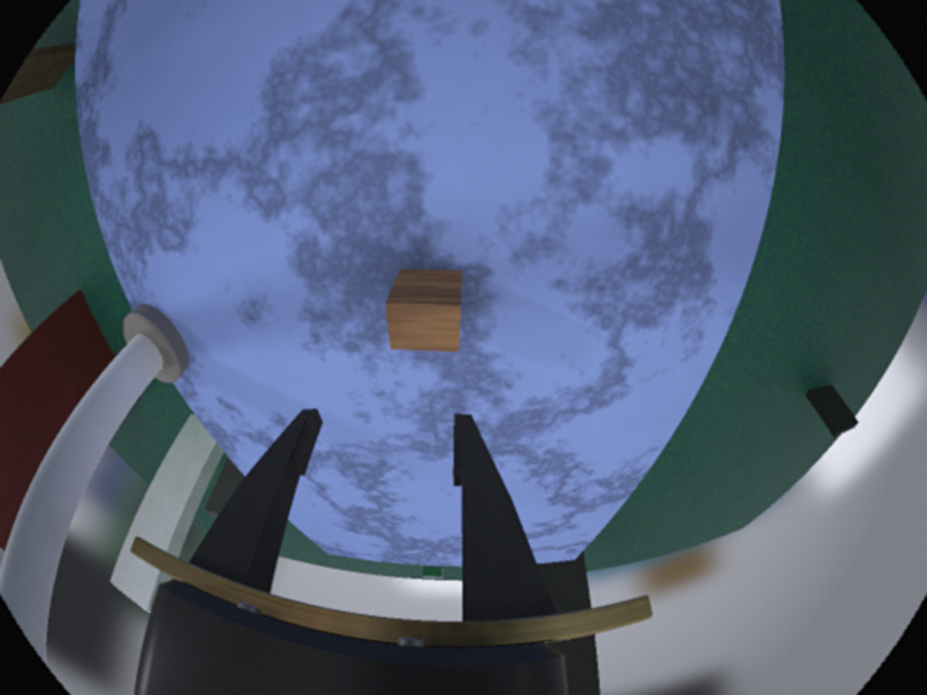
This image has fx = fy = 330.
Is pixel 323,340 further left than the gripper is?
yes
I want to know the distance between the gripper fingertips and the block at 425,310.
7.4 cm
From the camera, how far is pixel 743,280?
19.1 cm
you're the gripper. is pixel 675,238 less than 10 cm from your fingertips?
no
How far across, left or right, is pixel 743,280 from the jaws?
25.3 cm to the right
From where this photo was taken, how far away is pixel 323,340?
23.5 cm
